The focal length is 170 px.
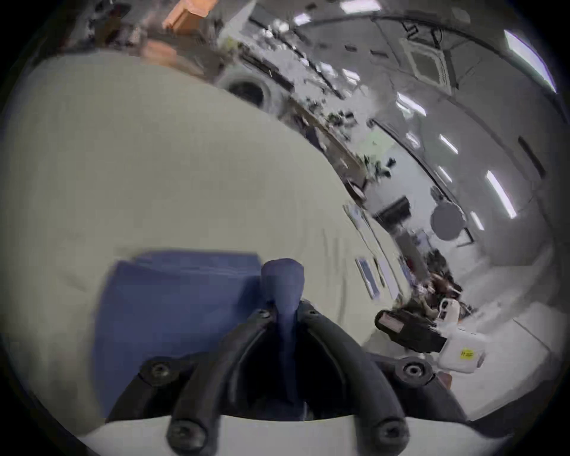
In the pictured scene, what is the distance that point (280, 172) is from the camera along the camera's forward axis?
1.501 ft

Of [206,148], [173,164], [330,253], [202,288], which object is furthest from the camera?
[330,253]

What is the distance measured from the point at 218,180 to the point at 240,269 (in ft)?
0.53

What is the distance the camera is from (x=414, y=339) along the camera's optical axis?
6.74 inches

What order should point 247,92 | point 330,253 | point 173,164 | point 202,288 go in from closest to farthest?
1. point 202,288
2. point 173,164
3. point 330,253
4. point 247,92

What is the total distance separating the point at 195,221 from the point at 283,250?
152mm

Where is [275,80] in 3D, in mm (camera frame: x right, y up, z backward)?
(-81, 1198, -1022)

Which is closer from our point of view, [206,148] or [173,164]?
[173,164]

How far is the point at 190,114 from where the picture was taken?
316mm

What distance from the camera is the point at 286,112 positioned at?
1384mm

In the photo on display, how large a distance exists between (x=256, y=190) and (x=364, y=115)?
7478mm

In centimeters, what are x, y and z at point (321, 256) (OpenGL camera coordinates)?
(8.2, -6.3, -37.2)

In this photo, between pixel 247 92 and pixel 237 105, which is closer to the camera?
pixel 237 105

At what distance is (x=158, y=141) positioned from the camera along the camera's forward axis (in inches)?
8.22

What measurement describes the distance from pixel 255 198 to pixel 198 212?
0.425ft

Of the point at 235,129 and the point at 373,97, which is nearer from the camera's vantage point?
the point at 235,129

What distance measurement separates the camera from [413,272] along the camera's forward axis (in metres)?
2.64

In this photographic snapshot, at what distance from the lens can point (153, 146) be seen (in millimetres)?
197

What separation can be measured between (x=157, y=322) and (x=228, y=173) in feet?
0.88

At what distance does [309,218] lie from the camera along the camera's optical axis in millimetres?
426

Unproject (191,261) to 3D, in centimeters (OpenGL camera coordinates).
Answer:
(-10.3, -3.7, -16.5)

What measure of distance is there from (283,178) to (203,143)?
0.23 metres

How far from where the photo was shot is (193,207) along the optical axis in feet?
0.68
